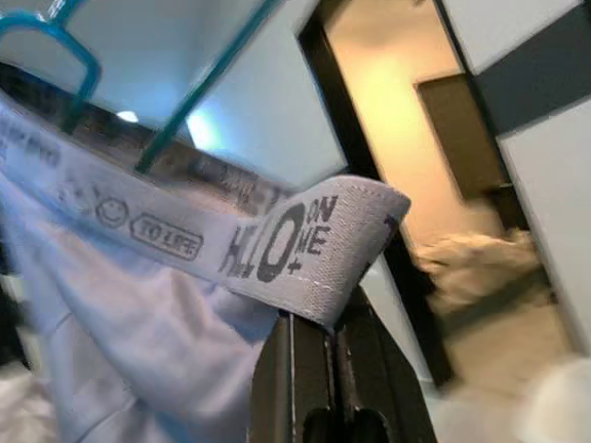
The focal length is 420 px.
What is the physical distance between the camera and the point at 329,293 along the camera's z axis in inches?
3.12

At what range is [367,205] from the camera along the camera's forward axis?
85mm

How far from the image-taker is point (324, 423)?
6.6cm

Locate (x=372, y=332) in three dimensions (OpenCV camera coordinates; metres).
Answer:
(0.015, 0.021, 0.078)

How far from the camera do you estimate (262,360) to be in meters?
0.074

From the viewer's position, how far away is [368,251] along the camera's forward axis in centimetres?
8.5

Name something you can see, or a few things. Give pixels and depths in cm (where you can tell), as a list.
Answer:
- teal hanger (78,50)
- waistband (307,242): 8.7 cm

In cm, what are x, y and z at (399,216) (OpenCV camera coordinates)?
(2.3, -0.1, 9.1)

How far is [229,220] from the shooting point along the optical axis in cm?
12.5

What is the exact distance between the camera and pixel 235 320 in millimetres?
117

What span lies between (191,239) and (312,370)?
0.219 ft

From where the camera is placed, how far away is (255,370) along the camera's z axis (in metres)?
0.073

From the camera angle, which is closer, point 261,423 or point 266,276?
point 261,423

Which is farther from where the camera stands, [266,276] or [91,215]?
[91,215]

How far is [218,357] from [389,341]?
0.052 meters

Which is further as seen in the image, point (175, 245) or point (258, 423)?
point (175, 245)

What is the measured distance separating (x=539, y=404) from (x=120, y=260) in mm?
1015

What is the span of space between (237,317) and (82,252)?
6.4 centimetres
